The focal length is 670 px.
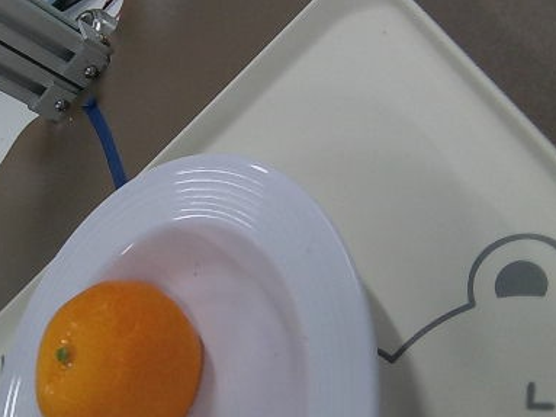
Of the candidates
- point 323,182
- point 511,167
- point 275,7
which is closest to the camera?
point 511,167

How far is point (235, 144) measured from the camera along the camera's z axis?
1.060 feet

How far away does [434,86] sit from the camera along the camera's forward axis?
0.264 m

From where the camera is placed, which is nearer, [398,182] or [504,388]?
[504,388]

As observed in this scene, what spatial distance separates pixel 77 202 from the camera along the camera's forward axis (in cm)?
40.7

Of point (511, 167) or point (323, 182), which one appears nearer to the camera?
point (511, 167)

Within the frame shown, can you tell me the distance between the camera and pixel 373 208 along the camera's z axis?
0.262 meters

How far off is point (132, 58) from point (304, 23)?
0.140 meters

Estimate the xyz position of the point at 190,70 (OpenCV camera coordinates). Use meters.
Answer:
(-0.048, -0.076, 0.365)

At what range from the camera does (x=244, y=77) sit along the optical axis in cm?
32.4

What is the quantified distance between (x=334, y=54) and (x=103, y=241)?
132 millimetres

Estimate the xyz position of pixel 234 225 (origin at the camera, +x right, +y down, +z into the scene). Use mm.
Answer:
(-16, 6, 239)

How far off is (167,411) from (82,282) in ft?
0.247

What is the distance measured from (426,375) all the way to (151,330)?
0.319 ft

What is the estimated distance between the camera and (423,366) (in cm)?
22.7

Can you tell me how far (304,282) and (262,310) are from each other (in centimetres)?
4.1

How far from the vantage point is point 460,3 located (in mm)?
271

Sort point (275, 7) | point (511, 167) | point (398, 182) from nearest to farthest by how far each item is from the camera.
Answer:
point (511, 167), point (398, 182), point (275, 7)

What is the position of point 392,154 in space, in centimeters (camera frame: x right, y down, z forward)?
(4.4, -2.1, 26.5)

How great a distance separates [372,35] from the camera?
292 millimetres

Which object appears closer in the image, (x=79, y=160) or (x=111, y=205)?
(x=111, y=205)

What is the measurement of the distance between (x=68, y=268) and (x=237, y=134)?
10.2 centimetres

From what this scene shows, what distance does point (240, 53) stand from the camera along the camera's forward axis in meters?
0.343
